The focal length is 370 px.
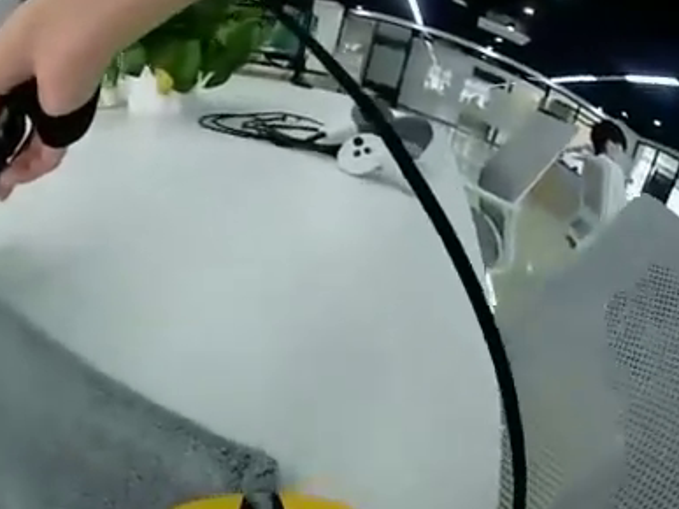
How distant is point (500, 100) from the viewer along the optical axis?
18.784ft

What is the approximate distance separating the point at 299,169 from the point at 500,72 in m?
6.721

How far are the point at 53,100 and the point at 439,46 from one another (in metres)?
6.860

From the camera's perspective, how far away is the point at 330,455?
141mm

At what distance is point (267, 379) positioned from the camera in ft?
0.544

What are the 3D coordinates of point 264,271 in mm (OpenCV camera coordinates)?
(-50, 11, 243)

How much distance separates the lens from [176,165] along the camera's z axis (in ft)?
1.240

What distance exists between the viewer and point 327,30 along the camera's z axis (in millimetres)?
5742

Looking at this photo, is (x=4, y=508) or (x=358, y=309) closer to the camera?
(x=4, y=508)

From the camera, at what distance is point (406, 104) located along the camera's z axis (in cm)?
608.0

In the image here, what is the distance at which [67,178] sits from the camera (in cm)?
30.4

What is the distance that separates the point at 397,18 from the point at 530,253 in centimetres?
491.7

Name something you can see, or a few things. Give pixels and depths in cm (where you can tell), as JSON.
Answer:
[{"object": "green plant", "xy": [193, 39], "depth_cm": 48.8}, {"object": "white controller", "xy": [360, 155], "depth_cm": 49.0}, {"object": "white table", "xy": [255, 250], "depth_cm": 26.4}, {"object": "white mesh chair", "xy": [676, 425]}, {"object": "black cable", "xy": [471, 285]}]

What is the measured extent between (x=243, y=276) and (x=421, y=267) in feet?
0.513

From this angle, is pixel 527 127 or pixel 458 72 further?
pixel 458 72

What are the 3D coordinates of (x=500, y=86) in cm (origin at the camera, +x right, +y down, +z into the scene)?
(290.1, -303.5, 566.1)

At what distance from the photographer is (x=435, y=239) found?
0.384m

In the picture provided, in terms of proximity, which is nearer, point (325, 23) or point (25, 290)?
point (25, 290)
